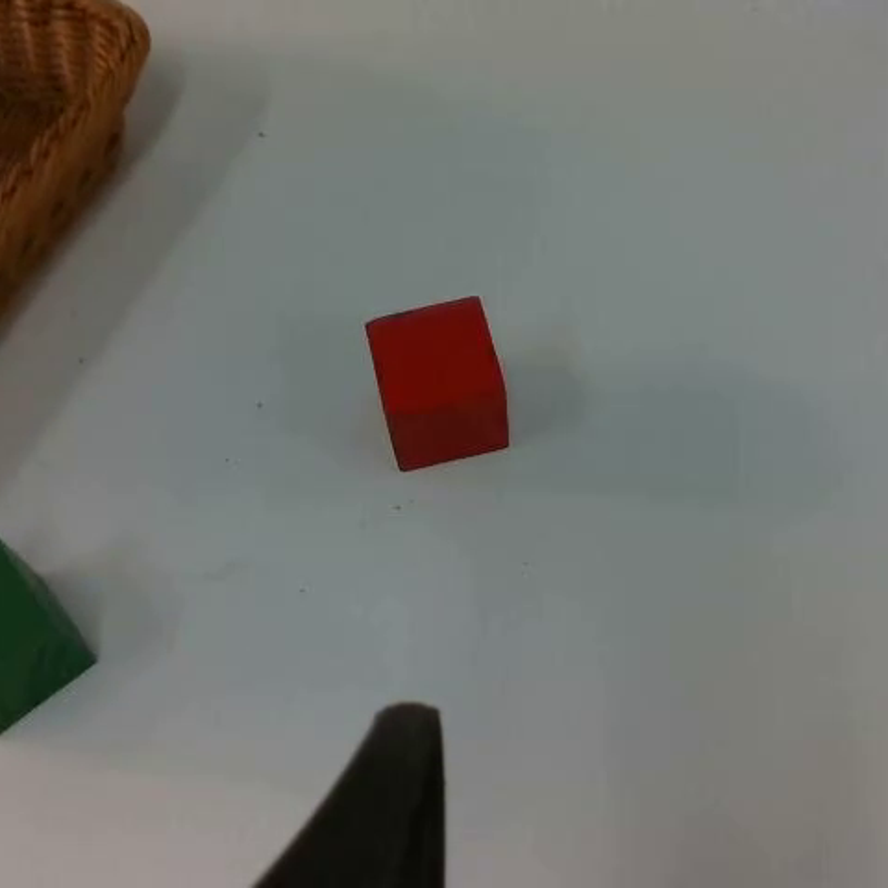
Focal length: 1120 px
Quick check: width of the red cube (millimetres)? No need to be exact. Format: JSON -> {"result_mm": 48}
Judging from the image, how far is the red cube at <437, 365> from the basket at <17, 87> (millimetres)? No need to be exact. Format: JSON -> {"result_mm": 307}
